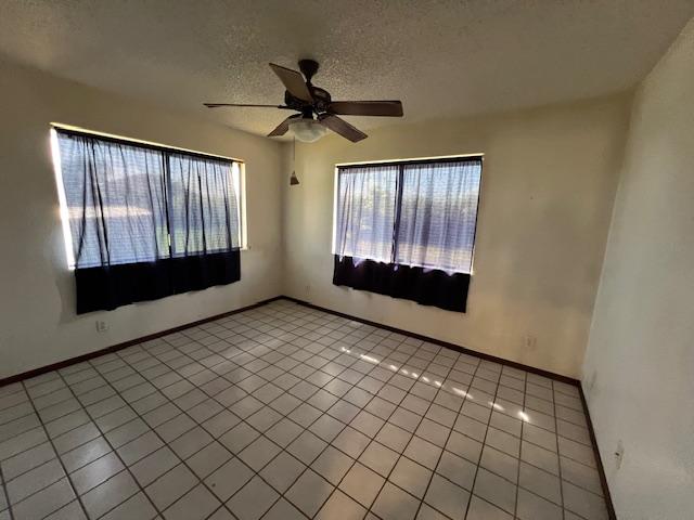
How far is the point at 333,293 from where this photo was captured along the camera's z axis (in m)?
4.10

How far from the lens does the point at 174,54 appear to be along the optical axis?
1.86 m

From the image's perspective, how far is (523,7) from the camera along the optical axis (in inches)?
53.1

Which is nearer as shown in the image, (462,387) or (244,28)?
(244,28)

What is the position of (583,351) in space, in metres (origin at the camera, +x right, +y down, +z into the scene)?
(2.13, 0.82, 2.52)

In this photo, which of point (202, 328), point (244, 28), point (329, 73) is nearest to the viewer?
point (244, 28)

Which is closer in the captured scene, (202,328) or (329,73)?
(329,73)

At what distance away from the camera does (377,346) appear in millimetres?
3213

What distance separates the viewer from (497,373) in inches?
108

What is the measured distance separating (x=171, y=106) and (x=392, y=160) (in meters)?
2.38

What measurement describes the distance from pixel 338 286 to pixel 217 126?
256 cm

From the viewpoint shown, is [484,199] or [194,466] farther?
[484,199]

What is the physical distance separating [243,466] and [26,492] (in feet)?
3.50

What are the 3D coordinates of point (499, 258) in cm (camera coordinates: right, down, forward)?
(152, -2, 280)

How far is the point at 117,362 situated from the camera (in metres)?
2.67

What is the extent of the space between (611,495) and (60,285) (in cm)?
420

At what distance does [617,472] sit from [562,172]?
217 centimetres

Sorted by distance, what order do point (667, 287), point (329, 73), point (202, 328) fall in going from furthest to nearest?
point (202, 328) → point (329, 73) → point (667, 287)

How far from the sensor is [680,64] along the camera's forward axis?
1469 millimetres

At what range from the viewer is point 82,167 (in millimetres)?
2498

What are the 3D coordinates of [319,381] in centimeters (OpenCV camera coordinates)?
(-25, 109, 250)

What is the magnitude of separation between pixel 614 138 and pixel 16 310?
503cm

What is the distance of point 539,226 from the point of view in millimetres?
2574
